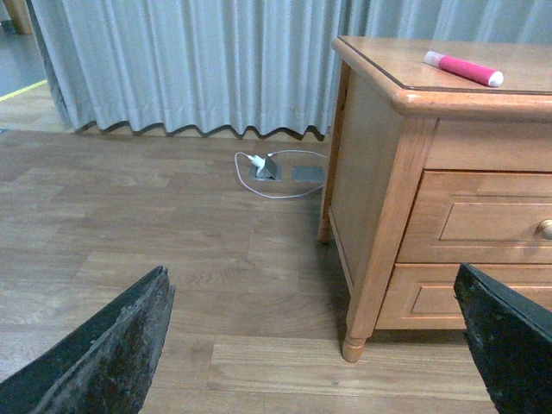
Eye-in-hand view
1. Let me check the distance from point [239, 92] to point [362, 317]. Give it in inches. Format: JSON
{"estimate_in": 43.6}
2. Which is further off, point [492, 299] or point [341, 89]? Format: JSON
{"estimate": "point [341, 89]"}
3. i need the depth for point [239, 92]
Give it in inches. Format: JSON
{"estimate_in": 55.4}
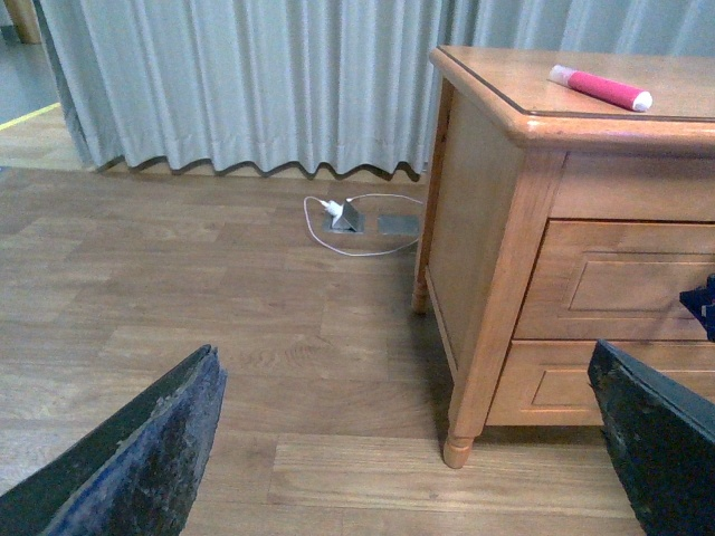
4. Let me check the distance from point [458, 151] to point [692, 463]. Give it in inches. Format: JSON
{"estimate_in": 22.4}
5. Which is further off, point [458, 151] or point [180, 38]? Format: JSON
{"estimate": "point [180, 38]"}
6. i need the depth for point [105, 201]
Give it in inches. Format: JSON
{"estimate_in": 53.0}
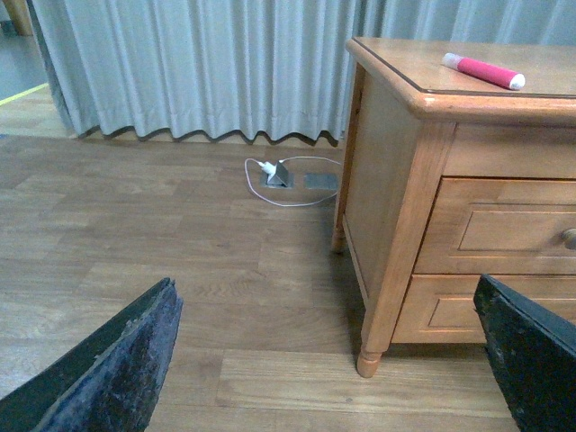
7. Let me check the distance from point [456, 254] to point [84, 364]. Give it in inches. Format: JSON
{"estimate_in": 19.0}
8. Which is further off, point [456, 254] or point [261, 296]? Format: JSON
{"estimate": "point [261, 296]"}
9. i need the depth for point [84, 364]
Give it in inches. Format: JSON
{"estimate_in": 2.6}
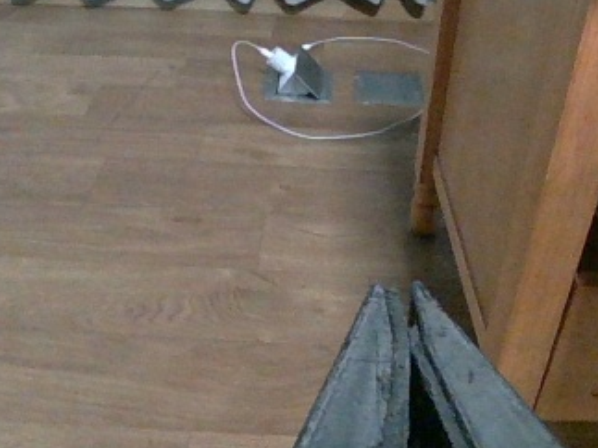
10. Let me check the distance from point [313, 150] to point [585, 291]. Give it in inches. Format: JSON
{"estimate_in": 26.1}
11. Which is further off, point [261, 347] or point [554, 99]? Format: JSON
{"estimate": "point [261, 347]"}
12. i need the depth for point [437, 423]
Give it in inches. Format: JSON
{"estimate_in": 3.0}
